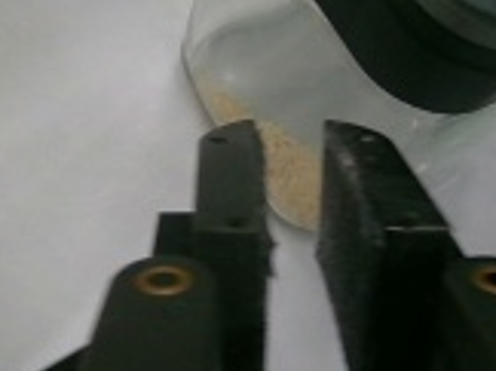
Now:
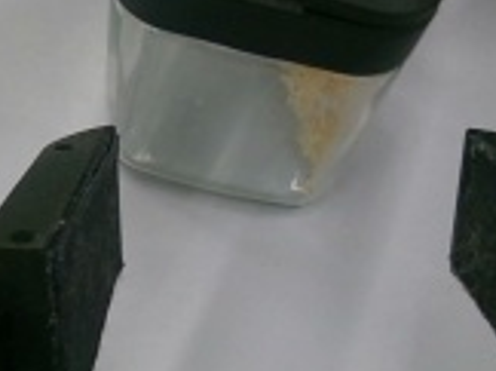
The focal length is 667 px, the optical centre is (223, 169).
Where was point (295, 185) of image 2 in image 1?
moved
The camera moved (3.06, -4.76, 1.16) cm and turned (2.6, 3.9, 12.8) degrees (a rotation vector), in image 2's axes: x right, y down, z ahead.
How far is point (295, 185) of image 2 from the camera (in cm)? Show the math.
Same point in image 1: it moved, so can't triangulate
Depth ≈ 19.3 cm
